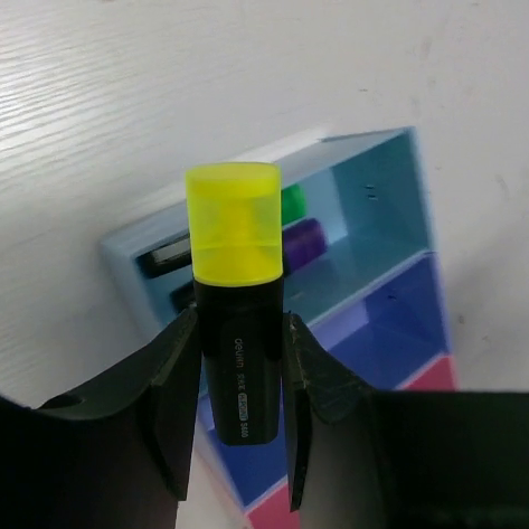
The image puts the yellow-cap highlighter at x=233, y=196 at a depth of 11cm.
